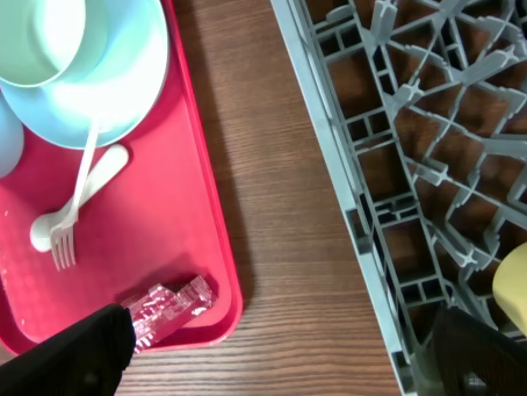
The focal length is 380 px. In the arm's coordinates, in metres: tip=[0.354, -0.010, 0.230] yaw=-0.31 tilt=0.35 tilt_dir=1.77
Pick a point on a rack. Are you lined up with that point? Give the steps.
Rack: at (389, 210)
Going straight down, the gripper lands at: (332, 192)
Gap right in the picture ≈ 0.048 m
Gap up in the picture ≈ -0.012 m
Picture right, in the arm's axes = (cos(yaw), sin(yaw)) = (cos(-0.31), sin(-0.31)) = (0.952, -0.305)
Picture up, in the arm's axes = (-sin(yaw), cos(yaw)) = (0.305, 0.952)
Move = gap right × picture right + gap up × picture up = 0.048 × (0.952, -0.305) + (-0.012) × (0.305, 0.952) = (0.042, -0.026) m
New position = tip + move = (0.354, -0.010) + (0.042, -0.026) = (0.396, -0.036) m
Distance to move = √(0.042² + (-0.026)²) = 0.049 m
Lined up (within 0.02 m)? 0.049 ≥ 0.02, so no
